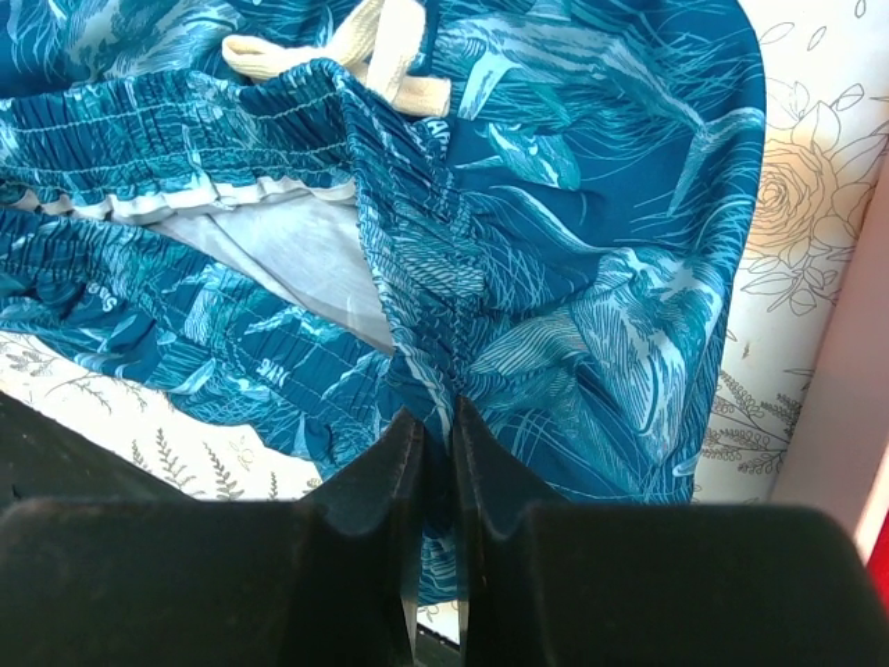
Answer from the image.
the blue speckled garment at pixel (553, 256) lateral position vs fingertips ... 3.9 cm right
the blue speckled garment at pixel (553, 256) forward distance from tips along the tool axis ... 6.5 cm
